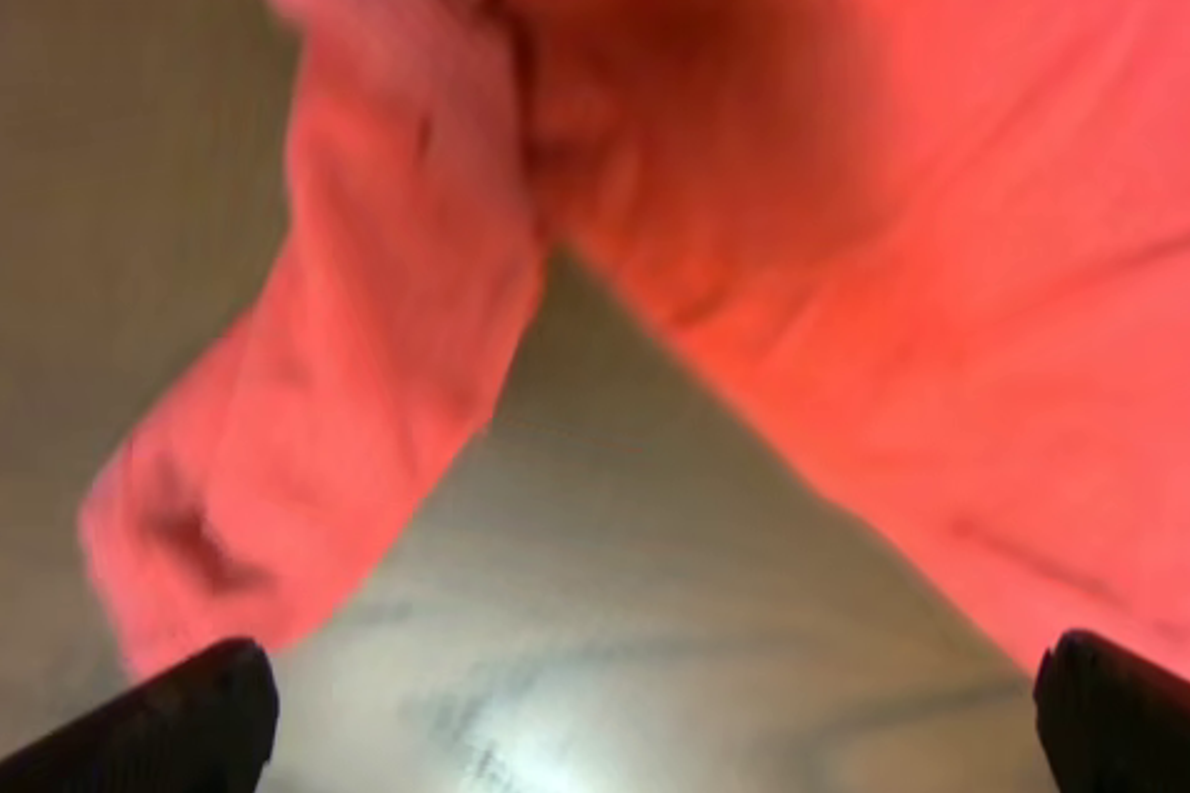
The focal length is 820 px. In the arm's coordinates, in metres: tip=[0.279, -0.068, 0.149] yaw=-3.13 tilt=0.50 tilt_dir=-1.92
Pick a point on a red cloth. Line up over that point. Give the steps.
Red cloth: at (1006, 188)
Where the gripper would land: (557, 503)
Offset right in the image ≈ 0.151 m
Offset up in the image ≈ 0.105 m
Image right, in the arm's axes = (cos(yaw), sin(yaw)) = (cos(-3.13), sin(-3.13)) = (-1.000, -0.012)
Image up, in the arm's axes = (-sin(yaw), cos(yaw)) = (0.012, -1.000)
Move = offset right × image right + offset up × image up = 0.151 × (-1.000, -0.012) + 0.105 × (0.012, -1.000) = (-0.150, -0.107) m
Target = tip + move = (0.279, -0.068) + (-0.150, -0.107) = (0.129, -0.175) m
Distance to move = √((-0.150)² + (-0.107)²) = 0.184 m
Lined up already (within 0.02 m)? 0.184 ≥ 0.02, so no
